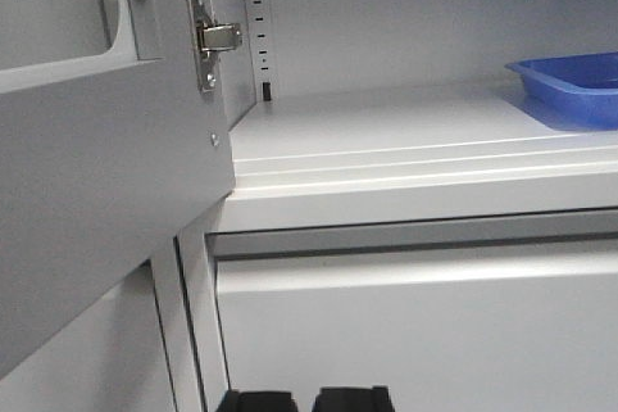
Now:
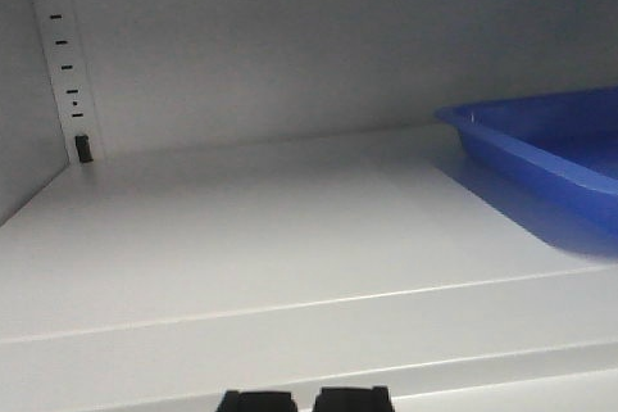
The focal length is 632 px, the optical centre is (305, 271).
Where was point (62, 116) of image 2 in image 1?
[255, 69]
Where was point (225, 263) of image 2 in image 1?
[369, 138]
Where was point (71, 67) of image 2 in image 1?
[263, 36]
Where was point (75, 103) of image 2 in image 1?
[264, 60]
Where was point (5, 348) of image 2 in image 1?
[269, 161]
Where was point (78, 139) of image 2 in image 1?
[264, 84]
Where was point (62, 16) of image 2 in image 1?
[261, 1]
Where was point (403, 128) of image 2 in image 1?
[490, 82]
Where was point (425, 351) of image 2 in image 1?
[469, 159]
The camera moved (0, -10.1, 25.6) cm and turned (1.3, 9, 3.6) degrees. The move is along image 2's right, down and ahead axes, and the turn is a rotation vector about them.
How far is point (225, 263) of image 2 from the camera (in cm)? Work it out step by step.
Same point in image 1: (369, 138)
Lens distortion: small
Corrected for the turn = (369, 138) rotated by (-1.3, -9, -3.6) degrees = (261, 153)
Parallax in y = 153 - 263 = -110 px
Pixels from centre = 153 - 271 = -118 px
Depth = (focal length × move down - pixels from centre × move ahead) / parallax = (632 × (-10.1) - (-118) × 25.6) / (-110) = (-6383.2 - (-3020.8)) / (-110) = -3362.4 / (-110) = 30.6 cm
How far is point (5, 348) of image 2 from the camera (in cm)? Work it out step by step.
Same point in image 1: (269, 161)
Lens distortion: small
Corrected for the turn = (269, 161) rotated by (-1.3, -9, -3.6) degrees = (161, 179)
Parallax in y = 179 - 348 = -169 px
Pixels from centre = 179 - 271 = -92 px
Depth = (focal length × move down - pixels from centre × move ahead) / parallax = (632 × (-10.1) - (-92) × 25.6) / (-169) = (-6383.2 - (-2355.2)) / (-169) = -4028 / (-169) = 23.8 cm
